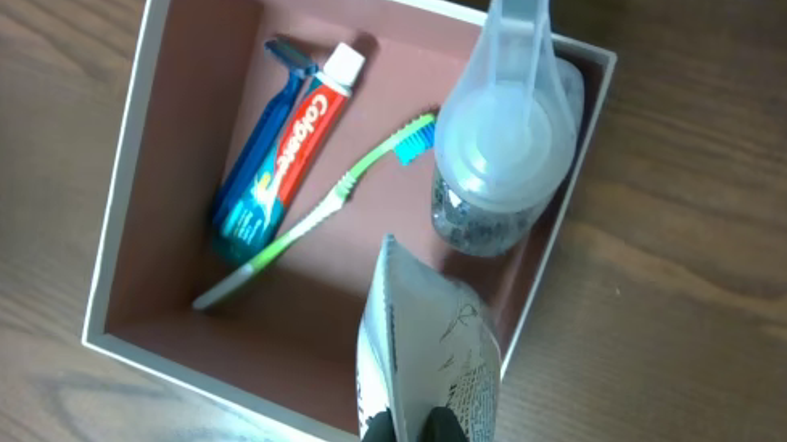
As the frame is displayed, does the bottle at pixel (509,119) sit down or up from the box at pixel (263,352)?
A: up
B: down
A

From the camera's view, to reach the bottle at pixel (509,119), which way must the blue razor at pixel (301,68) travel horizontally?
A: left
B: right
B

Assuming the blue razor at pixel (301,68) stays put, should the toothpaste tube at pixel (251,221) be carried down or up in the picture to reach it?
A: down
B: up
B

